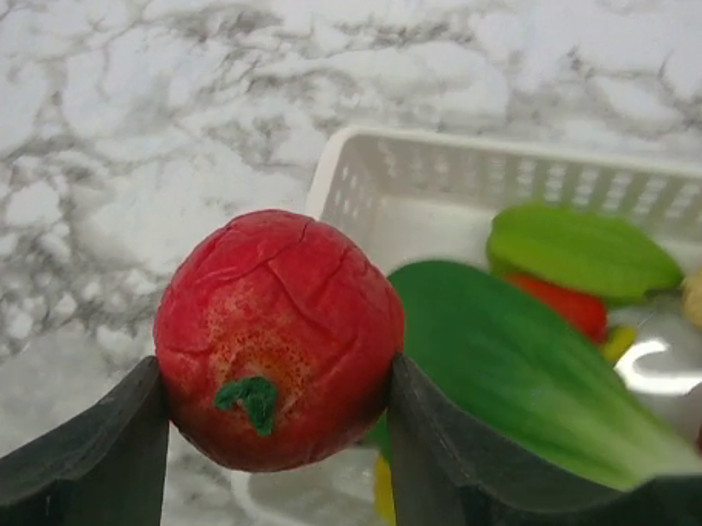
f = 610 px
camera-to-spot at (x=431, y=356) distance: 26.3 cm
camera range to the spot at (x=233, y=454): 12.7 cm
distance between the spot at (x=382, y=16) and the spot at (x=233, y=454): 38.2 cm
closer to camera (the spot at (x=382, y=16) vs the spot at (x=615, y=436)): the spot at (x=615, y=436)
